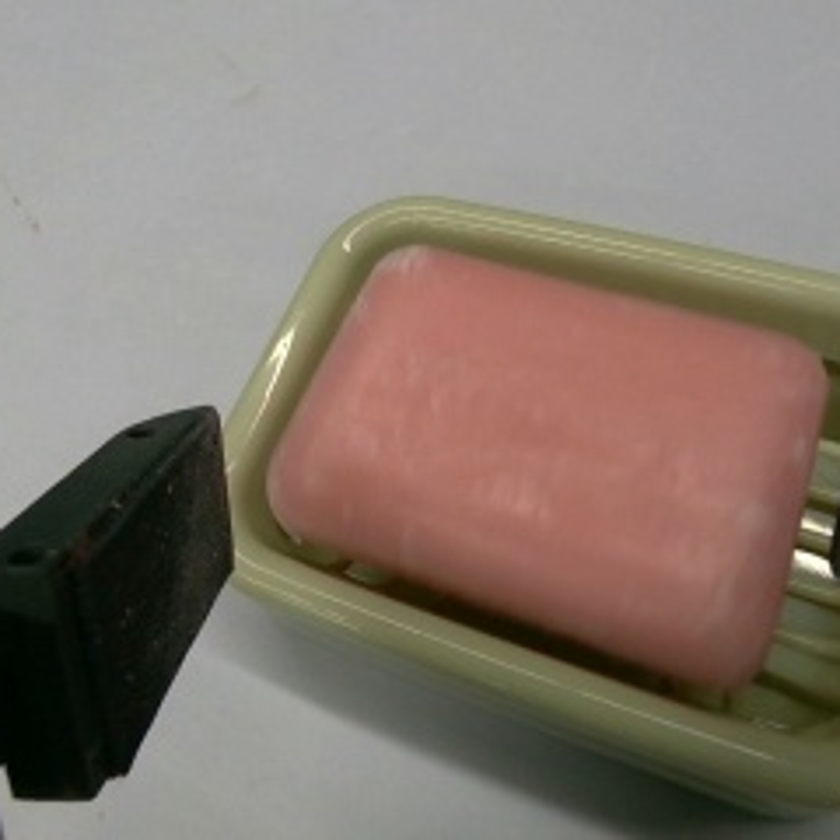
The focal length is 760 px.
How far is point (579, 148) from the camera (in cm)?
19.6
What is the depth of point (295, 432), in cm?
12.3
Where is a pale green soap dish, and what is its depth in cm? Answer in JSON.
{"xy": [817, 743], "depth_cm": 10.2}
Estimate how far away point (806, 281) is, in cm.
13.2
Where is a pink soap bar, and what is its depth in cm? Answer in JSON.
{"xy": [544, 453], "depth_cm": 11.1}
